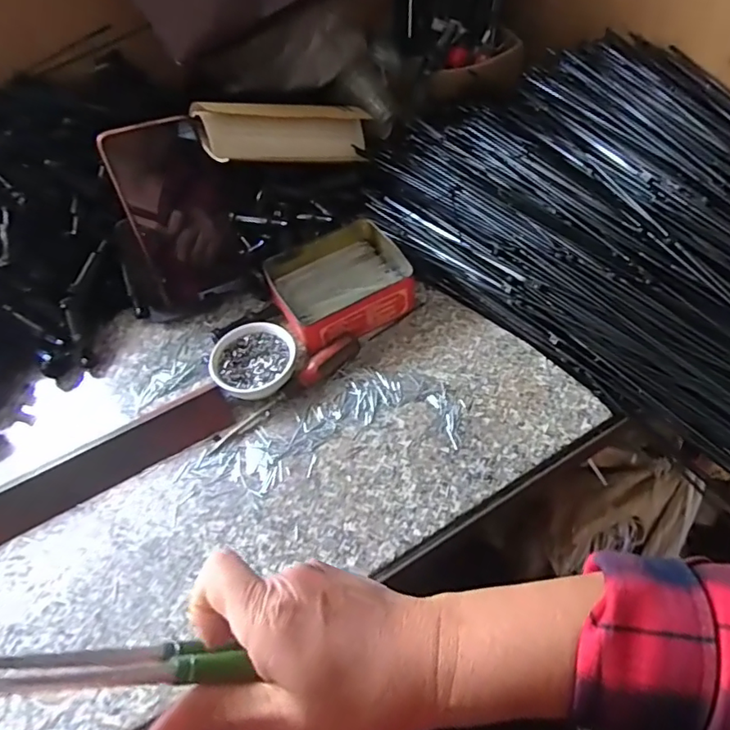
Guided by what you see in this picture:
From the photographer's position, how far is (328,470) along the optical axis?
45.9cm

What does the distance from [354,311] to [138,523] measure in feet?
0.789

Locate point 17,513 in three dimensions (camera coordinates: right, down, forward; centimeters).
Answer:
(-26.1, 10.9, 46.5)

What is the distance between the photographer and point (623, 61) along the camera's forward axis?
52.9 cm

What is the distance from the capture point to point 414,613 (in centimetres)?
27.4

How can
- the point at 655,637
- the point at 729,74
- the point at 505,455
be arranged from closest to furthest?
the point at 655,637, the point at 505,455, the point at 729,74

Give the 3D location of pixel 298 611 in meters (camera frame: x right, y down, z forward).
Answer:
(-0.027, 0.107, 0.258)

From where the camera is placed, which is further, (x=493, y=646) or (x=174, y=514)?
(x=174, y=514)

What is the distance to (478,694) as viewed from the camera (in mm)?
249

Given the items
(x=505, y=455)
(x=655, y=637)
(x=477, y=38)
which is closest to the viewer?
(x=655, y=637)

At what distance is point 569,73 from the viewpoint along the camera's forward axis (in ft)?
1.778

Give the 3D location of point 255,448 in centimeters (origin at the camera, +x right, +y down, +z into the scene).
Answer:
(-8.9, 6.7, 48.0)

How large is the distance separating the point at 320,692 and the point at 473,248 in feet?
1.319

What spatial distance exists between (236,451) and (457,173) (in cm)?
34.2

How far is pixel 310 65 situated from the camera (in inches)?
26.10

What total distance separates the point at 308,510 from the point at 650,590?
0.259m

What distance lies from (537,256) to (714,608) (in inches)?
12.48

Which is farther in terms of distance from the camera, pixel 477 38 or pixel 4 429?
pixel 477 38

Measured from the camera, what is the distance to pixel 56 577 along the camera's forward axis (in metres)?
0.444

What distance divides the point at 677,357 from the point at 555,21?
50.3 centimetres

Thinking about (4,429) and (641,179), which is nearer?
(641,179)

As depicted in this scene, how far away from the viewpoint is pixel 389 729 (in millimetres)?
247

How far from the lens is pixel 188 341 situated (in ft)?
1.832
